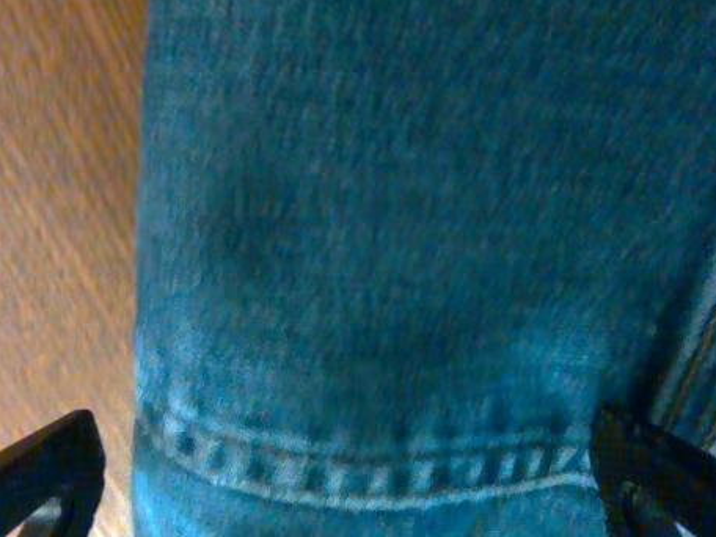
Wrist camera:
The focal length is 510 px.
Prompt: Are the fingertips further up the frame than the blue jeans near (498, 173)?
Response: no

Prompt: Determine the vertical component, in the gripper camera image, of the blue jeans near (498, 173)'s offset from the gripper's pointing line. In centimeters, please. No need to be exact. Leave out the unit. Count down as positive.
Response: -5

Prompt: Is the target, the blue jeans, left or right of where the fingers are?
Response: right

